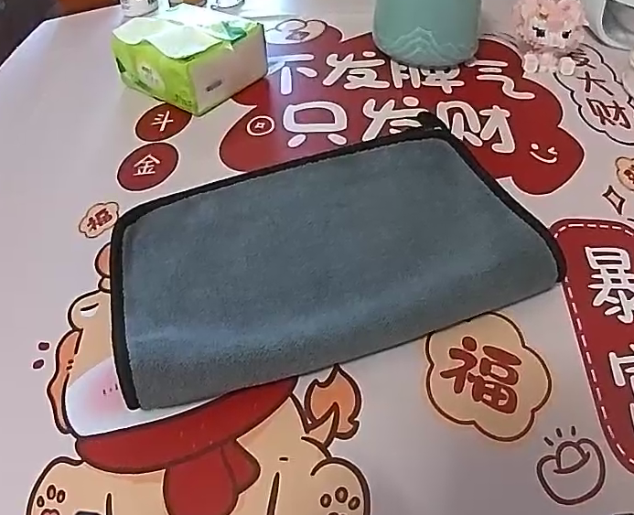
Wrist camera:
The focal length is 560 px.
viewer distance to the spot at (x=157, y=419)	12.9 inches
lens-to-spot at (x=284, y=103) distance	21.1 inches
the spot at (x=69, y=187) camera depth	18.9 inches
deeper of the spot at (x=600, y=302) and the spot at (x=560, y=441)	The spot at (x=600, y=302)
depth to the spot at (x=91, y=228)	17.4 inches
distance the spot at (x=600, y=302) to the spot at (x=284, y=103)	13.3 inches
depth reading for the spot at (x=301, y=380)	13.4 inches
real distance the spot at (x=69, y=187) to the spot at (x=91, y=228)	2.7 inches
